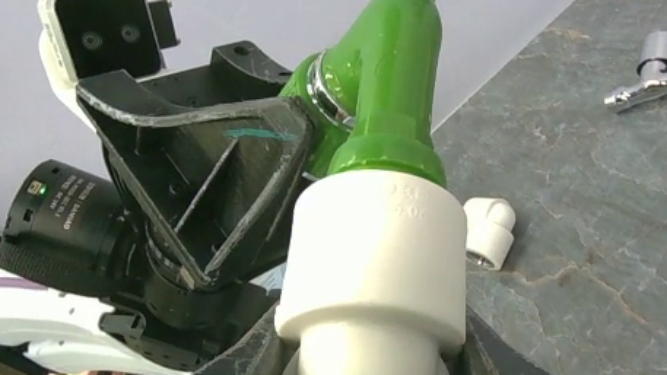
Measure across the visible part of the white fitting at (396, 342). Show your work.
Real size: about 3.2 cm
Endpoints: (297, 342), (463, 342)
Size in the image = 463 - 297 = 166 px
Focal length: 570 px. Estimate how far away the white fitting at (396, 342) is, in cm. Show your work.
Distance from the camera = focal length * real size / size in the image = 570 * 3.2 / 166 = 11.0 cm
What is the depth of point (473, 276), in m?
0.495
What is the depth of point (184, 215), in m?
0.206
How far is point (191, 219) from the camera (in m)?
0.206
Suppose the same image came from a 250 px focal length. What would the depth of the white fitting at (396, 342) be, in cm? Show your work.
Distance from the camera = focal length * real size / size in the image = 250 * 3.2 / 166 = 4.8 cm
